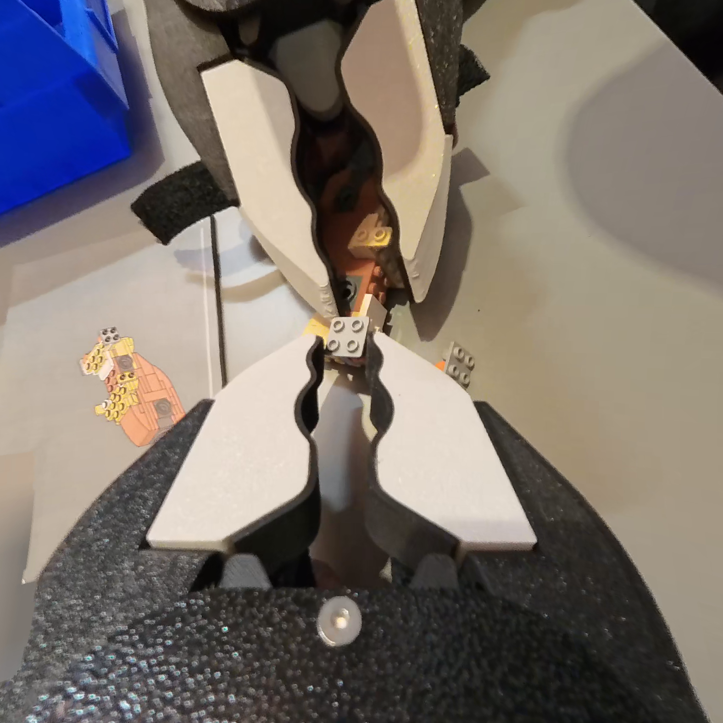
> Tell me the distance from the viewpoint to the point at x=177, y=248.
204mm
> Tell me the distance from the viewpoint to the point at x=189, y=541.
60mm
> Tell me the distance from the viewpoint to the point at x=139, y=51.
279mm
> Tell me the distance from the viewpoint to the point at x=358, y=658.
45mm
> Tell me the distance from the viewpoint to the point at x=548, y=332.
163mm
